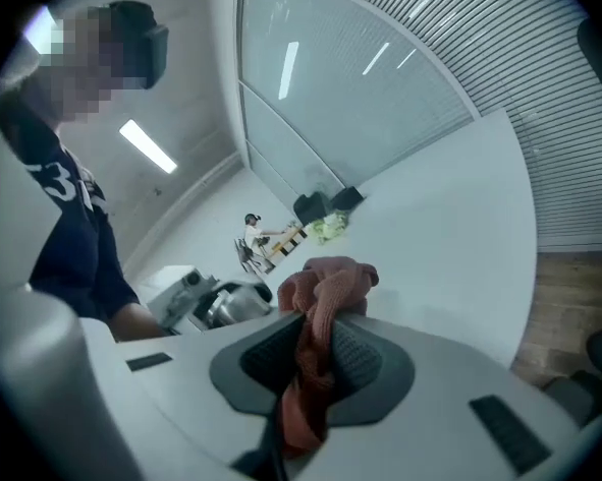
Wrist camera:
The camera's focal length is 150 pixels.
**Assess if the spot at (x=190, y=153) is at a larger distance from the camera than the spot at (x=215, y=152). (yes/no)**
No

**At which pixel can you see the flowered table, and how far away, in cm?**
Flowered table not found

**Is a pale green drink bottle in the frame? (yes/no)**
No

